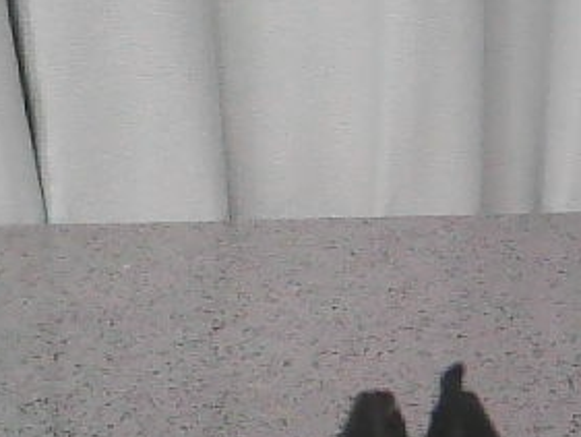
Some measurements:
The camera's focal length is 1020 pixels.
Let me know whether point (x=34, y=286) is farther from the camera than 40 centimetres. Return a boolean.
True
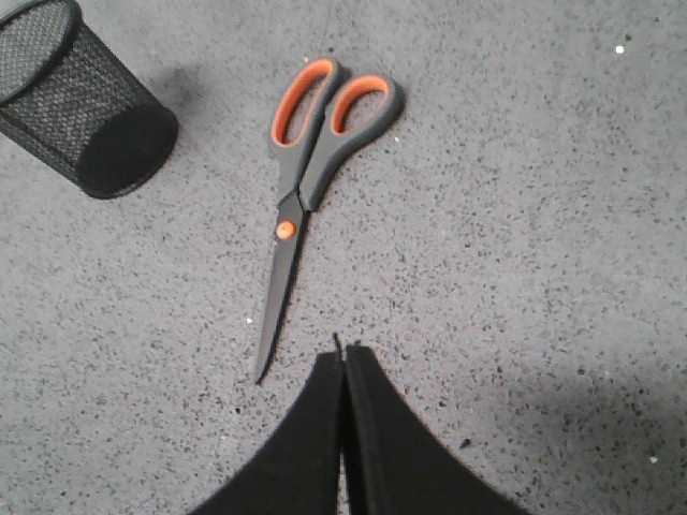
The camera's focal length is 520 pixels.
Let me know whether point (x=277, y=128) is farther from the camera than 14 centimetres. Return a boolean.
True
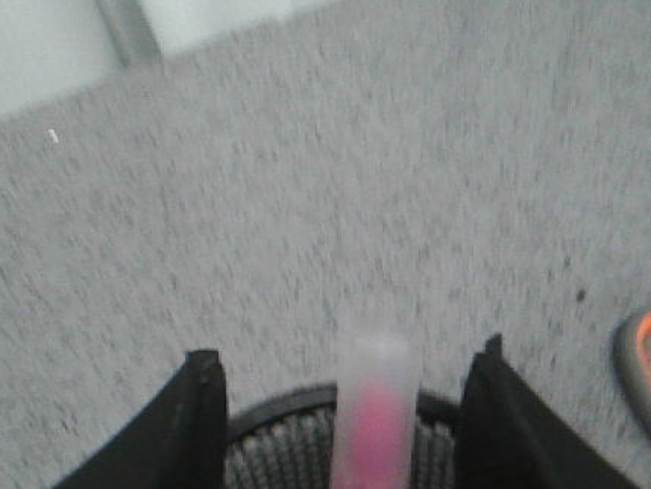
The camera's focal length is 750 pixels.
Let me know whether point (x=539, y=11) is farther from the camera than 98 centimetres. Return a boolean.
False
